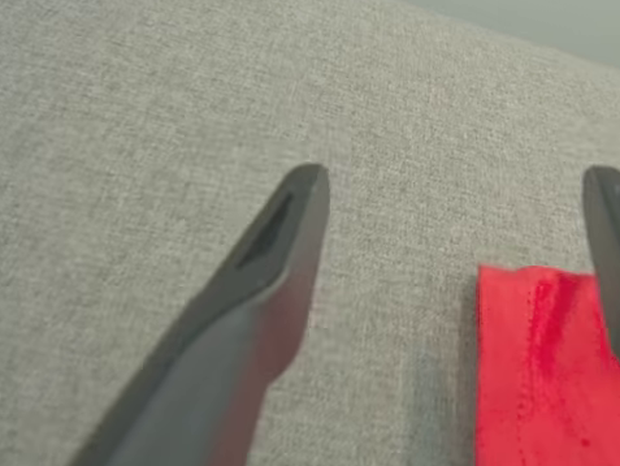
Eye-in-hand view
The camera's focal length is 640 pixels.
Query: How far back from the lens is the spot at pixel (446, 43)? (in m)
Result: Estimated at 0.231 m.
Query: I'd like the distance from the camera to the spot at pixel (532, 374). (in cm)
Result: It's 14.0 cm away.
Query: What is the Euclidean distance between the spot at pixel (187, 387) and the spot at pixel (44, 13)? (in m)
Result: Looks like 0.162 m.
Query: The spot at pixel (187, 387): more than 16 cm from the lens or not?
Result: No.
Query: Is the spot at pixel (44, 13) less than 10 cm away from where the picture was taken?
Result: No.
